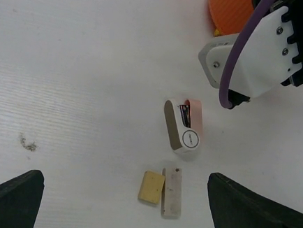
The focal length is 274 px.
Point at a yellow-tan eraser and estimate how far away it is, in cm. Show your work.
Position in the image: (151, 186)
Edges: (148, 202), (156, 172)
Span in the image = √((156 - 148)² + (202 - 172)²) = 31 px
Actual span ≈ 3.3 cm
Depth = focal length · actual span / span in the image = 274 · 3.3 / 31 = 29.2 cm
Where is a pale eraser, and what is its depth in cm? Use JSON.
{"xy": [172, 192], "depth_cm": 30.3}
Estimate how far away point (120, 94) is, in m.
0.322
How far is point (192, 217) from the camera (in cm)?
31.5
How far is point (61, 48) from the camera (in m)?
0.313
